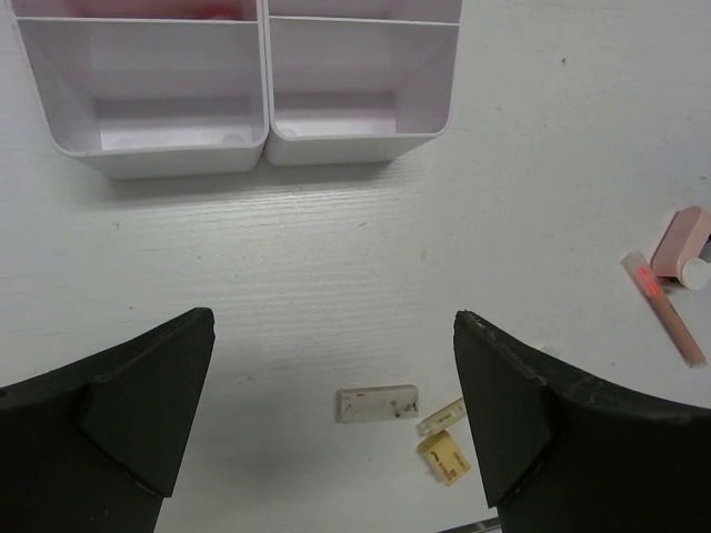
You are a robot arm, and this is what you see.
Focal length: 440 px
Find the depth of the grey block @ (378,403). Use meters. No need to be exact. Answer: That's 0.29 m.
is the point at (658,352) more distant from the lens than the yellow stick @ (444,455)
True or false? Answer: true
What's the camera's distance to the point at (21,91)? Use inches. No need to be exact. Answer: I'd say 10 in.
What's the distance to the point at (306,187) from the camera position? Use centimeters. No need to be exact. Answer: Approximately 28 cm.
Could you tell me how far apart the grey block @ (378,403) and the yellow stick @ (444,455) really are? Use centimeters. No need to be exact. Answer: About 6 cm, straight-line.
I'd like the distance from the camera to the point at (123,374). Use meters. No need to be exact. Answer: Close to 0.09 m.
